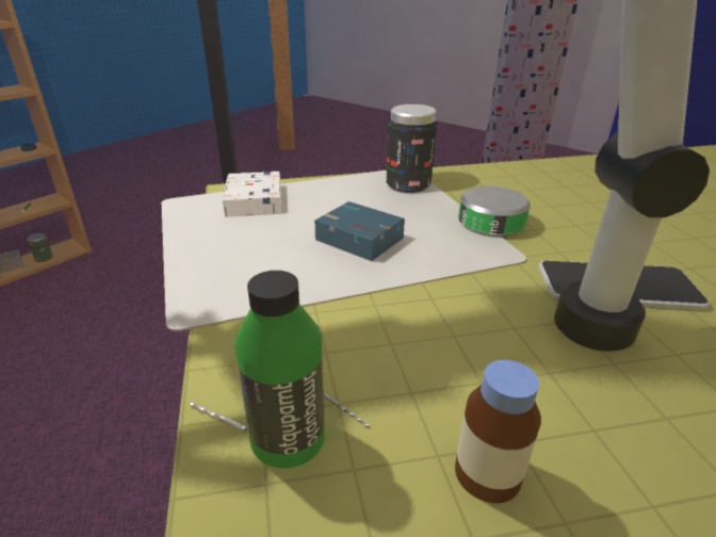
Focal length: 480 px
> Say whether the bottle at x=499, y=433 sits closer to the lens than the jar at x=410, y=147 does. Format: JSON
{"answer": true}
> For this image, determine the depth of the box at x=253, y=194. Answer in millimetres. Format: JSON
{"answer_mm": 652}
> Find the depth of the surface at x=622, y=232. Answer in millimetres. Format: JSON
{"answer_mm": 392}
